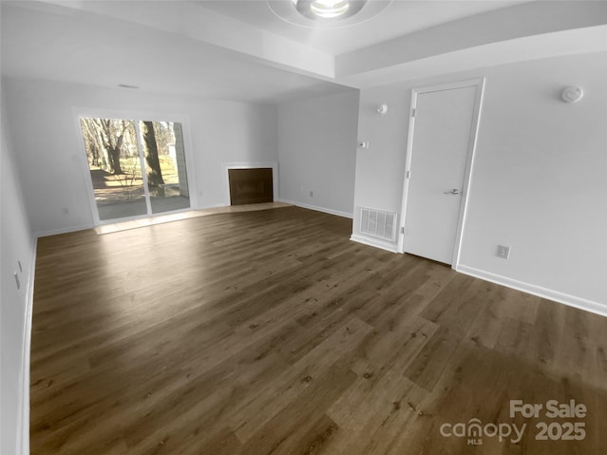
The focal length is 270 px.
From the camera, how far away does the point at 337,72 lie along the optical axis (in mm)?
3251

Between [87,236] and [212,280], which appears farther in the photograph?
[87,236]

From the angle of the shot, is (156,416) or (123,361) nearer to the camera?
(156,416)

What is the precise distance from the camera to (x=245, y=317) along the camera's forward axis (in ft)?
7.83

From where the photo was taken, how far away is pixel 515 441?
1407 mm

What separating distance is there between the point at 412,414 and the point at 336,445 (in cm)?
48

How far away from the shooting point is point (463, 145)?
10.1ft

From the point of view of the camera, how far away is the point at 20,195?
379 cm

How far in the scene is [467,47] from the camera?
2317 mm

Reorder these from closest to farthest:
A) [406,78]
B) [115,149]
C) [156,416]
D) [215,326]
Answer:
[156,416] → [215,326] → [406,78] → [115,149]

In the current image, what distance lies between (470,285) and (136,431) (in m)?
3.13

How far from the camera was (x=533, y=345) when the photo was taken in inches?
82.3

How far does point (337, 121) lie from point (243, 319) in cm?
457

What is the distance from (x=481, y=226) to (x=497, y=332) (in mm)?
1302

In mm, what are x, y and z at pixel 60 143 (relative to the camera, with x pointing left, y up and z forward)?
(4006, 1376, 4526)

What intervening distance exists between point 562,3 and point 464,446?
9.56ft

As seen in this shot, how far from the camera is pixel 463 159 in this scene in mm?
3102

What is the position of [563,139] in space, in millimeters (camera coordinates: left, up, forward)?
(-2348, 796, 2470)

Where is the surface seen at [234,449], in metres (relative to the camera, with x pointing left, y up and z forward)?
(0.34, -1.08, 1.33)

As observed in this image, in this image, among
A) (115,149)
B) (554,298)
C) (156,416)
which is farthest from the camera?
(115,149)

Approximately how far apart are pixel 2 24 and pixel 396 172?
415 centimetres

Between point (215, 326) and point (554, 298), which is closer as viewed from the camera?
point (215, 326)

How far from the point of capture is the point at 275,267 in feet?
11.2
